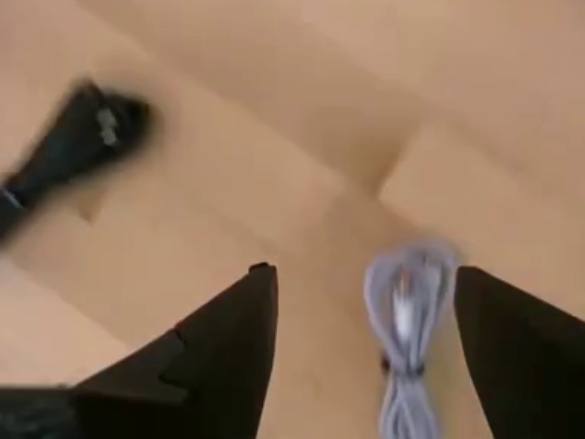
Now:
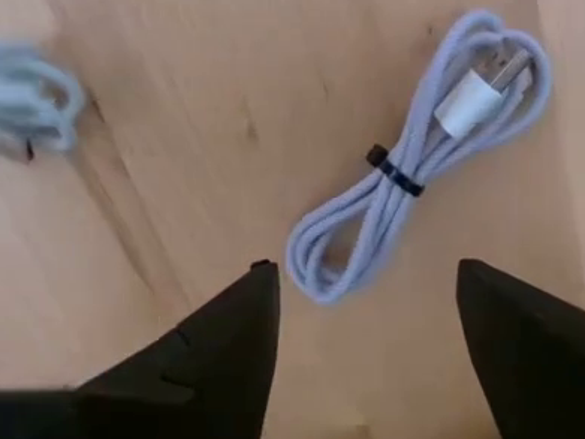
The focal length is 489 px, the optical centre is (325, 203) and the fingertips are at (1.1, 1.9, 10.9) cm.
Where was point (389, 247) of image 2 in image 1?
[432, 420]
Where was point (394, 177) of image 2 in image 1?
[400, 374]
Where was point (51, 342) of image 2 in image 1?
out of view
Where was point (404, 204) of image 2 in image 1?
[418, 386]
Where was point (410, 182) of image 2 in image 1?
[410, 370]
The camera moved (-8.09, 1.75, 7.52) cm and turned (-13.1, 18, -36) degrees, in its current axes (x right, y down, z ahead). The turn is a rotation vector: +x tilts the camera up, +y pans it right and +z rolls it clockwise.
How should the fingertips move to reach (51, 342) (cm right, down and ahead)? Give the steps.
In image 1: out of view, so can't triangulate
Depth by eye: about 19.2 cm
Right of the camera = (x - centre x) * depth / focal length = (51 - 325) * 19.2 / 489 = -10.8 cm
Down from the camera = (y - centre y) * depth / focal length = (342 - 203) * 19.2 / 489 = 5.5 cm
Offset = (right, down, depth) - fingertips = (-10.8, 5.5, 19.2) - (1.1, 1.9, 10.9) = (-11.9, 3.6, 8.3) cm
Between the fingers? no
